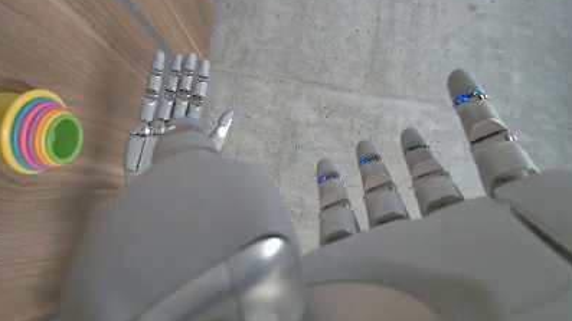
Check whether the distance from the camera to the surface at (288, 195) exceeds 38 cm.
yes
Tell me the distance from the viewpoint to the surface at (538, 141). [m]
0.915
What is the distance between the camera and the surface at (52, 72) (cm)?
43.9
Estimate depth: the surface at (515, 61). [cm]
95.9
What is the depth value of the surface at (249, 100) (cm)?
96.2
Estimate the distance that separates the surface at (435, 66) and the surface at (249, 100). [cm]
59.5
